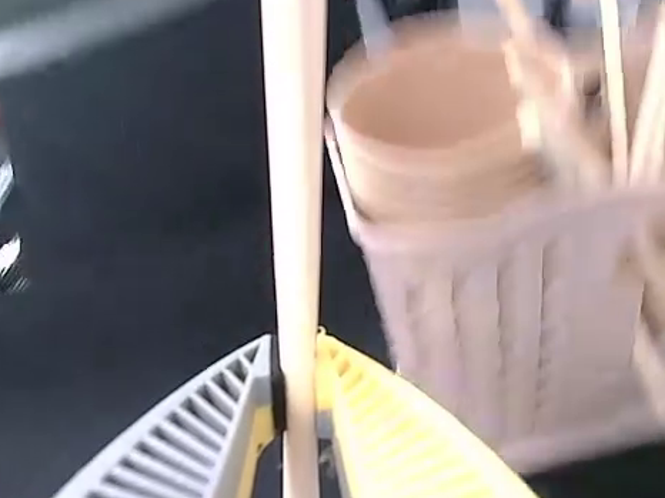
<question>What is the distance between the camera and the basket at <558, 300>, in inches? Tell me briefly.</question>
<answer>10.4 in, roughly.</answer>
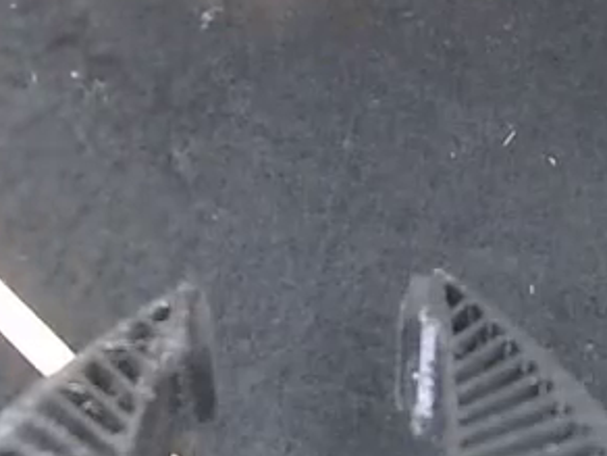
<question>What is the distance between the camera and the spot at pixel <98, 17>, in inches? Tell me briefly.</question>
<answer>4.0 in, roughly.</answer>
